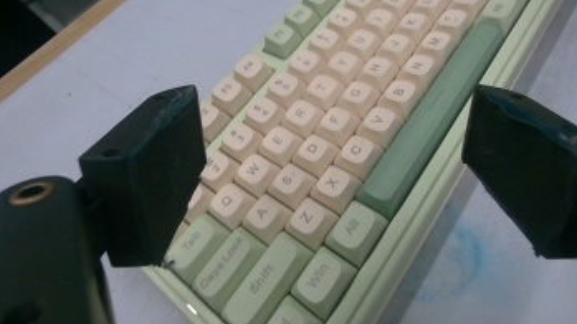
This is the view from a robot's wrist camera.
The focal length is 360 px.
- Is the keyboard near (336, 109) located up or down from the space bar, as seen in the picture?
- up
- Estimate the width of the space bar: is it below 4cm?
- yes
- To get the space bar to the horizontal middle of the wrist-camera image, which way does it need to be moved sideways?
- left
